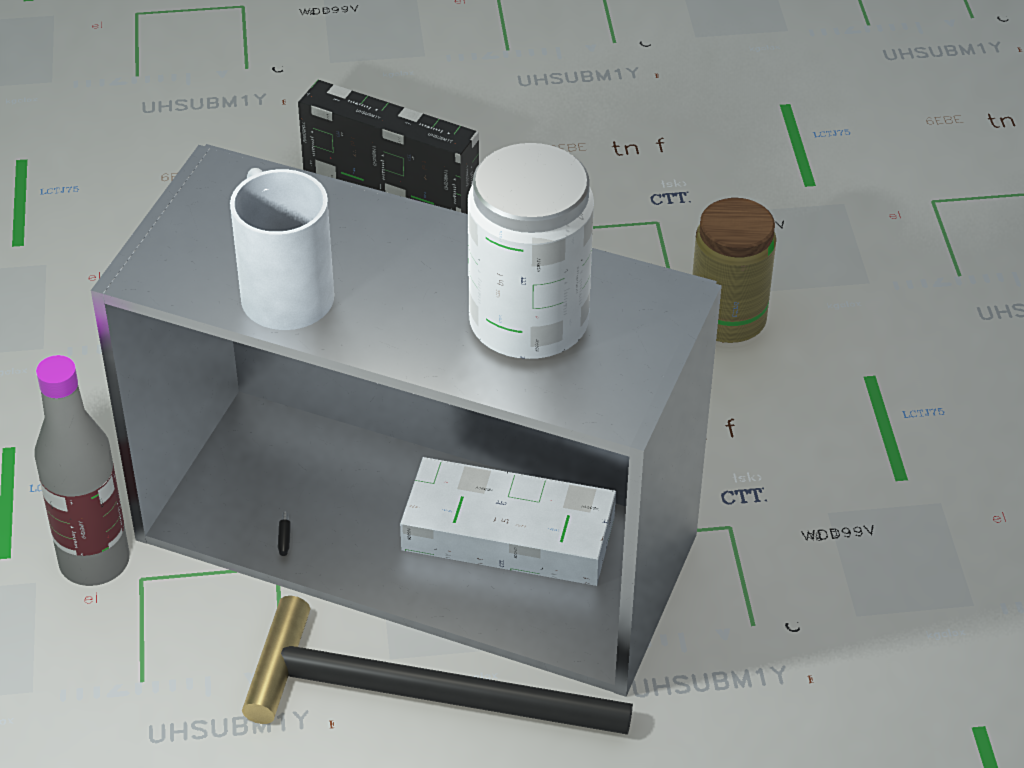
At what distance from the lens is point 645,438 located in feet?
5.339

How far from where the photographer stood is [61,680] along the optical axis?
1843 mm

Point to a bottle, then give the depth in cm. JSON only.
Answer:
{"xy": [78, 481], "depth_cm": 181.5}

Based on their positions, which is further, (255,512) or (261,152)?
(261,152)

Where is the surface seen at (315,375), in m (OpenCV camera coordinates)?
(-0.171, -0.007, 1.993)

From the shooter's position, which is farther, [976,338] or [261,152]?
[261,152]

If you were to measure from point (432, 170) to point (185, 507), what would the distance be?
1.409ft

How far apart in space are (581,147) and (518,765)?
29.20 inches

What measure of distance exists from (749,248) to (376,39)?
0.584 m

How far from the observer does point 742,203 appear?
205.6 cm

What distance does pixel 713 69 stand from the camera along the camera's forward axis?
2384 millimetres

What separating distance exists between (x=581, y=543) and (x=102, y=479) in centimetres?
39.3

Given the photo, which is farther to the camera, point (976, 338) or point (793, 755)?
point (976, 338)

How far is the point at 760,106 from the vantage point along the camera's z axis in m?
2.343

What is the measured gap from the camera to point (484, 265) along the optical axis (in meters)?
1.625

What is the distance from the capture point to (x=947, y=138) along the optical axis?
7.578 ft

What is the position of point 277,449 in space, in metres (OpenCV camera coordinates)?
(-0.206, 0.057, 2.002)

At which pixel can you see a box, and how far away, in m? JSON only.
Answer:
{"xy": [508, 521], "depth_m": 1.900}

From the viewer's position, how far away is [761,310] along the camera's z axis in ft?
6.848
